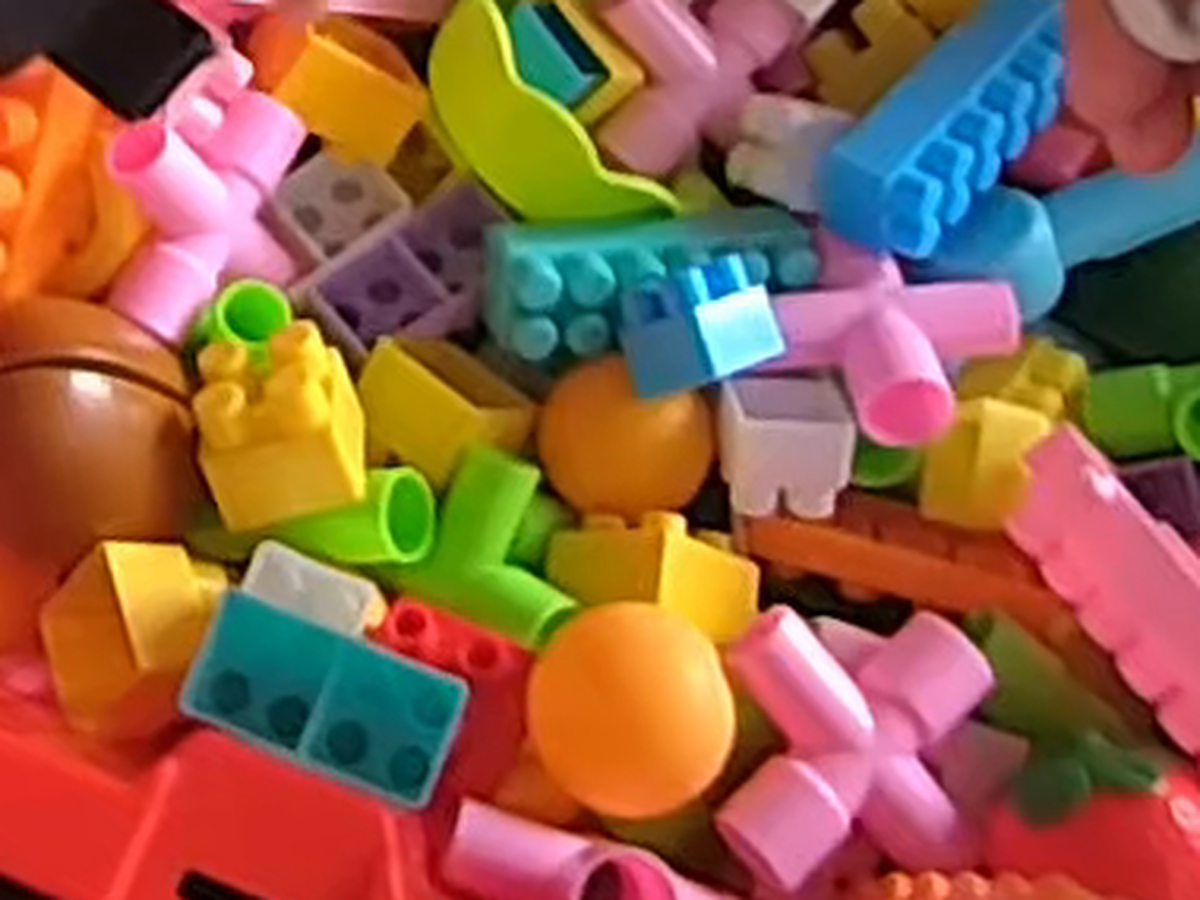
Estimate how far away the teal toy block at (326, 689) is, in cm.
34.8
